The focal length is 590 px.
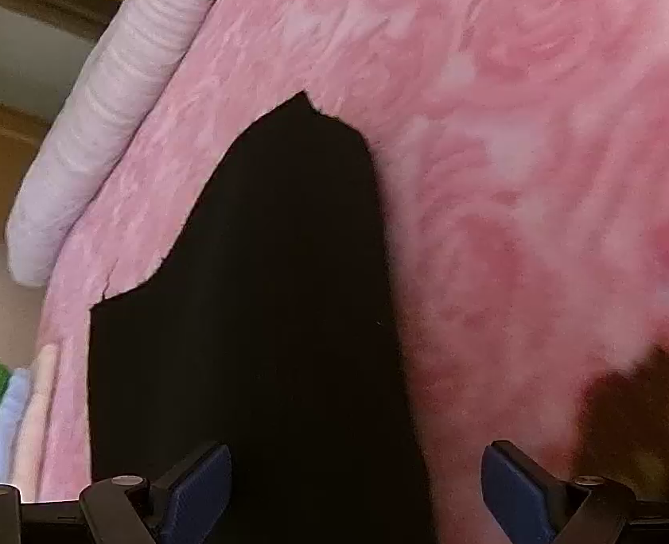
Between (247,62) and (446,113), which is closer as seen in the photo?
(446,113)

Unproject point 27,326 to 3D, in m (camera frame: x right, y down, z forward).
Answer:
(-1.189, 0.195, 2.073)

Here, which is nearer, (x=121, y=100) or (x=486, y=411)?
(x=486, y=411)

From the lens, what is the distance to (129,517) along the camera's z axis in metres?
0.080

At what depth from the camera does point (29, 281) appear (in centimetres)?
126.9

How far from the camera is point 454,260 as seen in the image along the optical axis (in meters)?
0.207

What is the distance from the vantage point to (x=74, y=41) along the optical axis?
10.847 feet

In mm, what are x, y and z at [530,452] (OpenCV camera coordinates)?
(53, 49, 150)

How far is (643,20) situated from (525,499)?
6.20 inches

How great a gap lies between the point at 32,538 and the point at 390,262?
18.2 centimetres

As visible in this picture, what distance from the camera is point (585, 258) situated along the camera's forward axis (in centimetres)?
15.8

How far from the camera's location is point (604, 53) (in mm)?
176

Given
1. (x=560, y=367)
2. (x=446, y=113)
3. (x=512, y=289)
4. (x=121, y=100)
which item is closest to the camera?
(x=560, y=367)

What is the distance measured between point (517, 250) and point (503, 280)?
10 mm

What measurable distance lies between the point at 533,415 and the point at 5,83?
13.511 feet

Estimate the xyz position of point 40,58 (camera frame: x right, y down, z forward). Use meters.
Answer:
(-1.884, -1.395, 3.313)

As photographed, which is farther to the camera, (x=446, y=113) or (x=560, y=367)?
(x=446, y=113)

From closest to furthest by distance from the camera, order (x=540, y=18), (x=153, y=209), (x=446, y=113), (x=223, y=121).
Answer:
1. (x=540, y=18)
2. (x=446, y=113)
3. (x=223, y=121)
4. (x=153, y=209)

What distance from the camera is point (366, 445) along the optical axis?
0.181 meters

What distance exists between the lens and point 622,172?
156mm

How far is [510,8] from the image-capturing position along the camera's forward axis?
0.232 m

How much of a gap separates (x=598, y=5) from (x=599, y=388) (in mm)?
138

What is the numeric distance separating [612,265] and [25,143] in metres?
2.716
